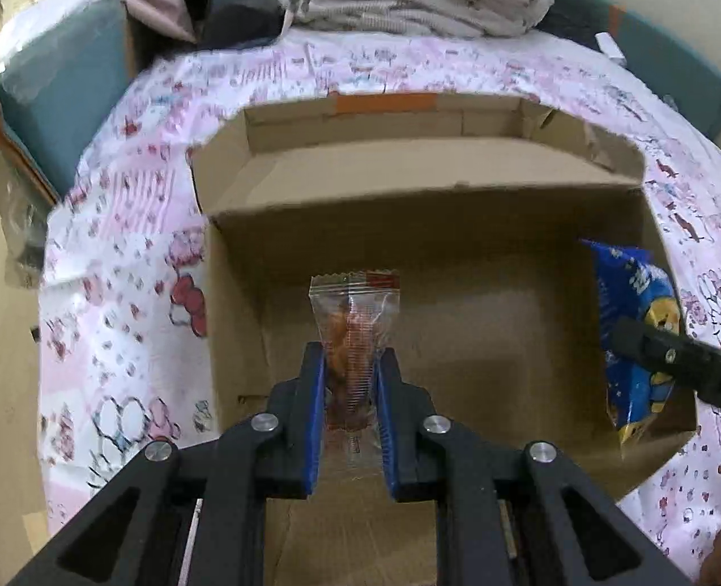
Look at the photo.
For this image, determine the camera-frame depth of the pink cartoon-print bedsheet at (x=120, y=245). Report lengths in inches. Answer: 11.8
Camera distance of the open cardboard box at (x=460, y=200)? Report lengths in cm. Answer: 17.3
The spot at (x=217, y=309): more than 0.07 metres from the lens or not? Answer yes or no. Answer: Yes.
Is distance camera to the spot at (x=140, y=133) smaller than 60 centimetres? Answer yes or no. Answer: Yes.
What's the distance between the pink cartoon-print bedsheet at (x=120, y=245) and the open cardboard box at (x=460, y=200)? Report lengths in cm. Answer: 32.9
